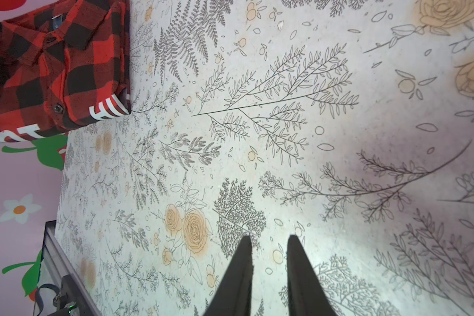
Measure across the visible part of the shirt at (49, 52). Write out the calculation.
True span ≈ 22.5 cm
Endpoints: (49, 4), (50, 135)
Span in the image = sqrt((50 - 49)^2 + (135 - 4)^2) = 131 px
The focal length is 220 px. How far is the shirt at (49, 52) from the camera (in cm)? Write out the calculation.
Depth = focal length * true span / span in the image = 220 * 22.5 / 131 = 37.8 cm
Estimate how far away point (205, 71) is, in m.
0.228
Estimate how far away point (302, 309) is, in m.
0.059
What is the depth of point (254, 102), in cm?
18.5
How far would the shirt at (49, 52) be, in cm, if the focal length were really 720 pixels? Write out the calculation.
Depth = focal length * true span / span in the image = 720 * 22.5 / 131 = 123.7 cm
